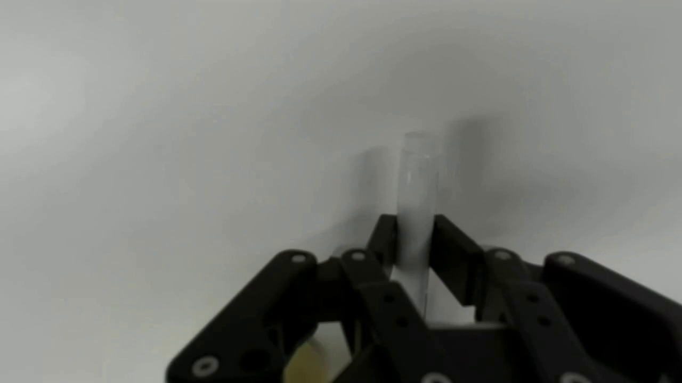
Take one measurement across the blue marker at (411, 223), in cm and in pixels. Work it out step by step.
Actual span: about 1.4 cm
Opposite edges: (397, 222), (432, 225)
Apparent span = sqrt((432 - 397)^2 + (225 - 222)^2) = 35 px
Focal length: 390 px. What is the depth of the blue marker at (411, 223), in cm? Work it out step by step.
Depth = focal length * actual span / apparent span = 390 * 1.4 / 35 = 15.6 cm
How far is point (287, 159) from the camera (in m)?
0.18
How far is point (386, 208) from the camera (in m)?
0.19
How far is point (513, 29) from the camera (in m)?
0.16
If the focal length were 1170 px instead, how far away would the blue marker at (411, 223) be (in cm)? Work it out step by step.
Depth = focal length * actual span / apparent span = 1170 * 1.4 / 35 = 46.8 cm
